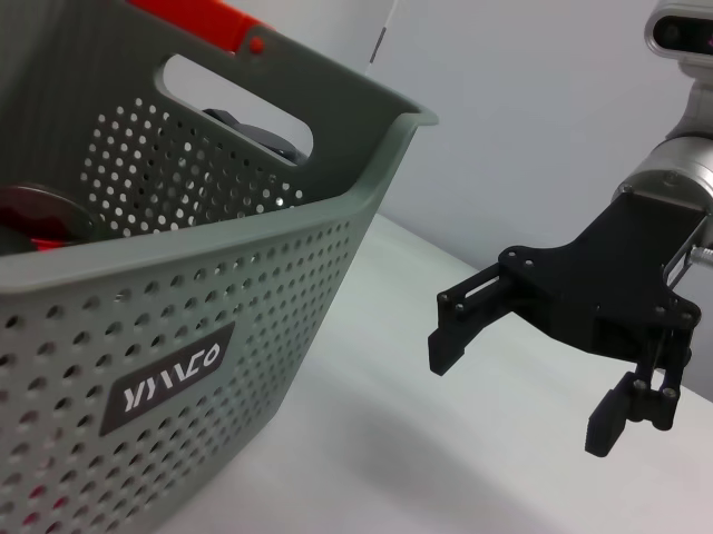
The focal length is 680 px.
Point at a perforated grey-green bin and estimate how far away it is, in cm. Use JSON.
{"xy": [154, 347], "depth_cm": 19.8}
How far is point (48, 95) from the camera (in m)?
0.416
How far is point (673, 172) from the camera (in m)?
0.356
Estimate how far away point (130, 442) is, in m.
0.218
